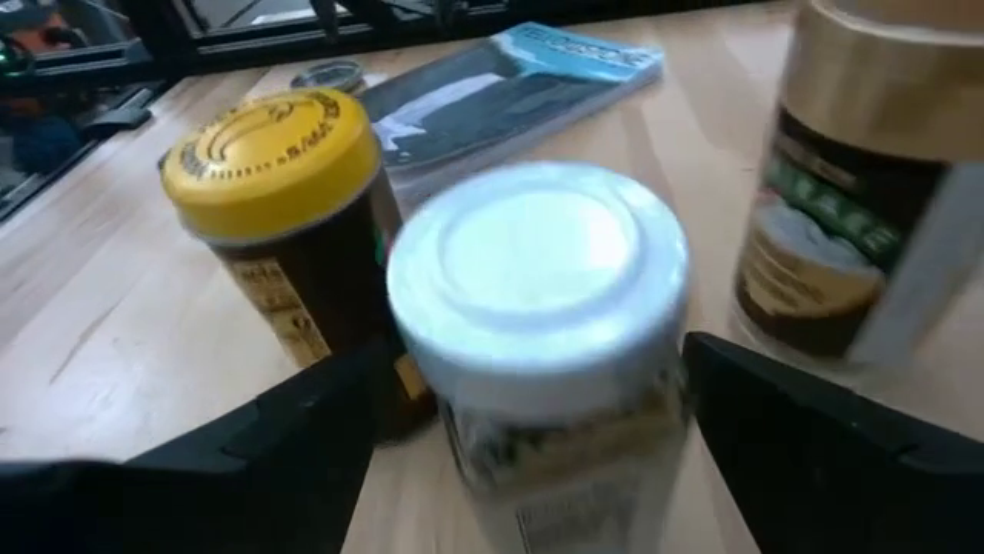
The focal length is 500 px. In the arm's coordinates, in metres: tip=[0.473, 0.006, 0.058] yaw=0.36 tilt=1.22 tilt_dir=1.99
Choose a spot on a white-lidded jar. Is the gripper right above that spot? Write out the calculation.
White-lidded jar: pixel (537, 293)
Spot straight below the gripper: (539, 361)
Error right in the picture ≈ 0.001 m
Error up in the picture ≈ -0.017 m (as if seen from straight overhead; perspective puts the point's pixel above the landing spot)
Picture right, in the arm's axes = (cos(yaw), sin(yaw)) = (cos(0.36), sin(0.36)) = (0.936, 0.352)
Picture up, in the arm's axes = (-sin(yaw), cos(yaw)) = (-0.352, 0.936)
Move = error right × picture right + error up × picture up = 0.001 × (0.936, 0.352) + (-0.017) × (-0.352, 0.936) = (0.007, -0.016) m
Target = tip + move = (0.473, 0.006) + (0.007, -0.016) = (0.480, -0.010) m
Length of the move = √(0.007² + (-0.016)²) = 0.017 m
Lined up (within 0.02 m)? 0.017 < 0.02, so yes
